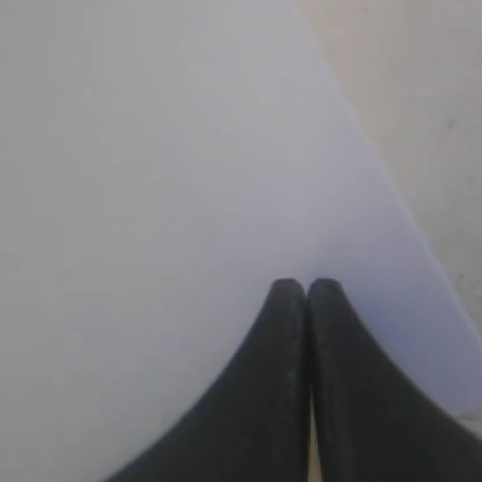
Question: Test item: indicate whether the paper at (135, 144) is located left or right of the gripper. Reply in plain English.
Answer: Easy: left.

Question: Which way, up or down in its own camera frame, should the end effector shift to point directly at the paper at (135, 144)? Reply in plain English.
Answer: Up in the wrist-cam view.

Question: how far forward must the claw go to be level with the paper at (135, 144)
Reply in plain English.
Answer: Around 4.3 cm to go.

